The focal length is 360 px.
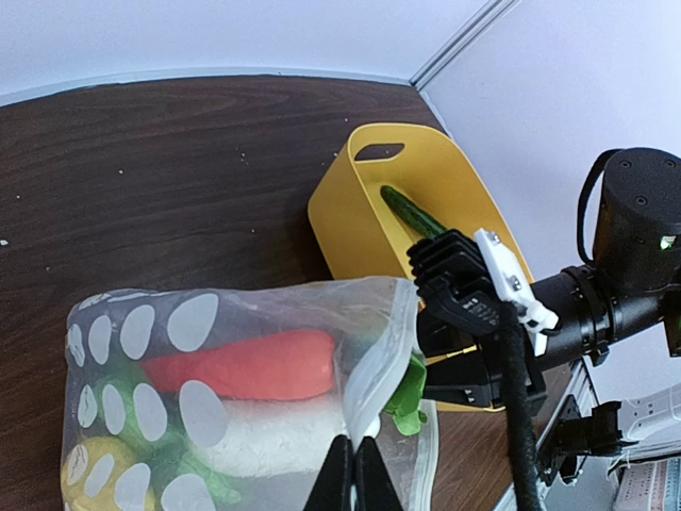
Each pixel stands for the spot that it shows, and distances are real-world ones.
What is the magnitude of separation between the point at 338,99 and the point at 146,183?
34.5 cm

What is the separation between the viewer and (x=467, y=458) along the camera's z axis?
397 millimetres

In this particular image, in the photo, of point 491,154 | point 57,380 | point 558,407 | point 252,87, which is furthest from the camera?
point 491,154

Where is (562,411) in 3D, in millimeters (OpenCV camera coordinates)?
(395, 268, 546)

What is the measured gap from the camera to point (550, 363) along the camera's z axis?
7.27 inches

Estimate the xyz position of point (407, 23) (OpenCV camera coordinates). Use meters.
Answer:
(0.104, -0.436, 0.538)

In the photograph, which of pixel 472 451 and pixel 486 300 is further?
pixel 472 451

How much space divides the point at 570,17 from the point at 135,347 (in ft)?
2.64

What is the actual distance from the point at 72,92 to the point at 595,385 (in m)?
1.07

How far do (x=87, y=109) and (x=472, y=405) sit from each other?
1.497 feet

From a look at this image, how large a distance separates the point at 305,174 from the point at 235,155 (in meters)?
0.09

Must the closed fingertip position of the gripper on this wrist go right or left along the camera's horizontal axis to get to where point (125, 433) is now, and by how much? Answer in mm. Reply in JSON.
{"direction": "left", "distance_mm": 143}

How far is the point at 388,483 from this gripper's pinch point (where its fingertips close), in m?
0.03

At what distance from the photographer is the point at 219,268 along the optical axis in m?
0.33

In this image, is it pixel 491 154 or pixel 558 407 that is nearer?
pixel 558 407

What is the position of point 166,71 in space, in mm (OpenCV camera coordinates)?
(-238, -253, 377)

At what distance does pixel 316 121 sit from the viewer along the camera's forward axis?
0.48 metres

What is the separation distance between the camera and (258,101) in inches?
17.25

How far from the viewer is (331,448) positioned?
0.08m

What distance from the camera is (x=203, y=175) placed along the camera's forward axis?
1.160 ft

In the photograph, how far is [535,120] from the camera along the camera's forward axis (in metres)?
0.60

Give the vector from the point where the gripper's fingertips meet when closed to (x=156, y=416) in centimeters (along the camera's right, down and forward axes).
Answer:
(-11.3, 3.5, 8.3)

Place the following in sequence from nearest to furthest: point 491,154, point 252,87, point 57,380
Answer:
point 57,380
point 252,87
point 491,154

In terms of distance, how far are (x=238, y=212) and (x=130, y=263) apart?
12.6 centimetres

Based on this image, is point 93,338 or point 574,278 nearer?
point 574,278

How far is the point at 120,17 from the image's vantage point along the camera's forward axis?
0.910 feet

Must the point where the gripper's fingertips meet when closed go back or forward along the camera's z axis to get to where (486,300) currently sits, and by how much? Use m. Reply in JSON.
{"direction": "forward", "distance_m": 0.038}
